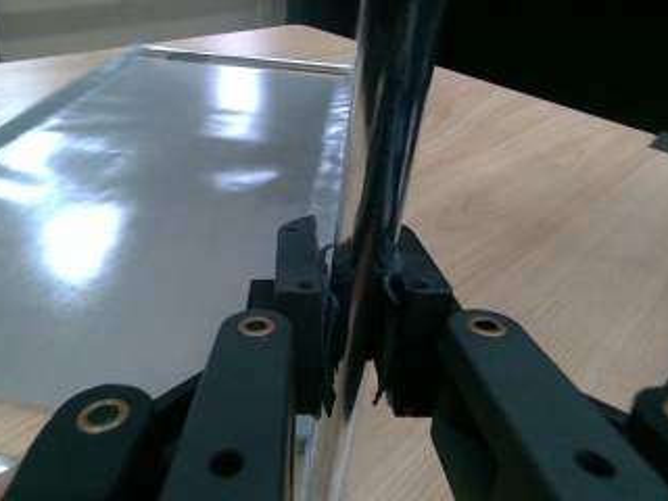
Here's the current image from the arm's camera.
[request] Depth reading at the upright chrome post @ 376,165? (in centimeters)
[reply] 7.7 centimeters
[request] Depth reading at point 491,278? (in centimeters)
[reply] 24.8 centimeters
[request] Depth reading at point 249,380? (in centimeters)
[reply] 6.1 centimeters
